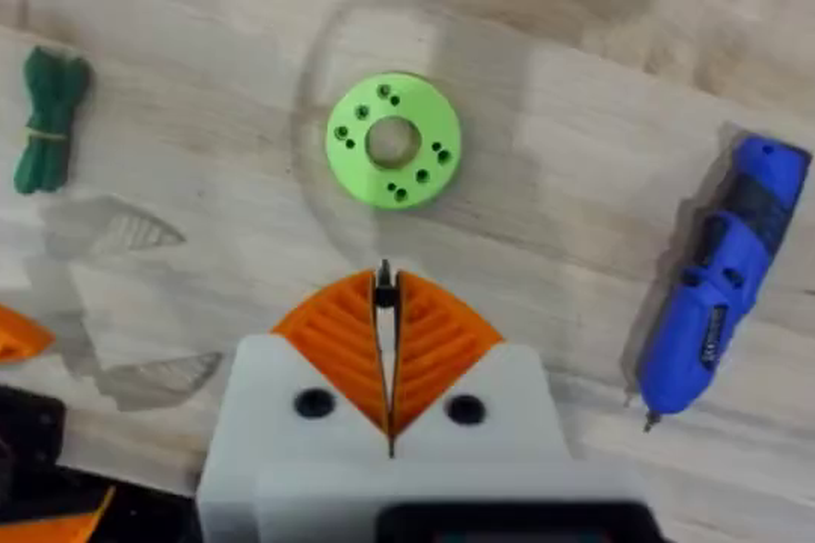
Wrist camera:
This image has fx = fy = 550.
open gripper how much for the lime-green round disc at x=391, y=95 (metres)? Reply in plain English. Side to side, the width of the lime-green round disc at x=391, y=95 is about 0.087 metres.
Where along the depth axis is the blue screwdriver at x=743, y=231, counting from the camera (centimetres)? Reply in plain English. The z-distance from the camera to the blue screwdriver at x=743, y=231 is 36.2 centimetres.
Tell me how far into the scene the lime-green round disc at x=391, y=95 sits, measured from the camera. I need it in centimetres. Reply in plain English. The lime-green round disc at x=391, y=95 has a depth from the camera of 35.1 centimetres.
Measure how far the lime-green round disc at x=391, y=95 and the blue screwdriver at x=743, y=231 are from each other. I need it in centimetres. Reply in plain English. The distance of the lime-green round disc at x=391, y=95 from the blue screwdriver at x=743, y=231 is about 24.7 centimetres.
